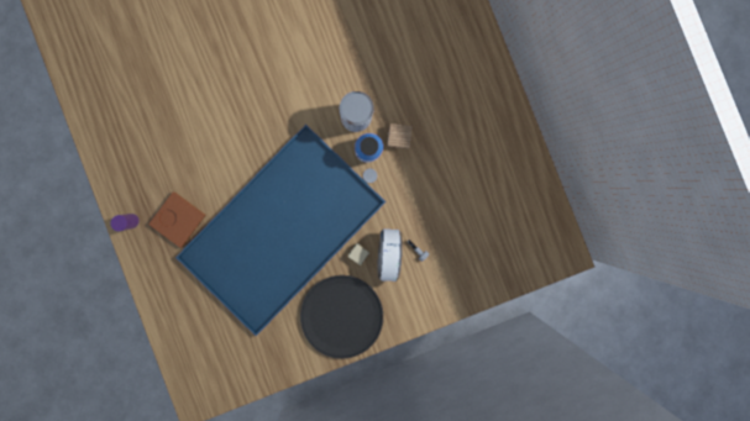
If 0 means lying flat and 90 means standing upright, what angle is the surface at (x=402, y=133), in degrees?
0°
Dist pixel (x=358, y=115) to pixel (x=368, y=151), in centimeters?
6.6 cm
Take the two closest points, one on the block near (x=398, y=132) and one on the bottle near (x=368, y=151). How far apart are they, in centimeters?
1.1 cm
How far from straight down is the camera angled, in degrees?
3°
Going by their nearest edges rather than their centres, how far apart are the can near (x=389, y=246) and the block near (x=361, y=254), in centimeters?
1.5 cm
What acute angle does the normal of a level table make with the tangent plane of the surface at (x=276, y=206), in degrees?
90°
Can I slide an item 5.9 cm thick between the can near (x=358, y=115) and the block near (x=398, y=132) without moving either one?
No
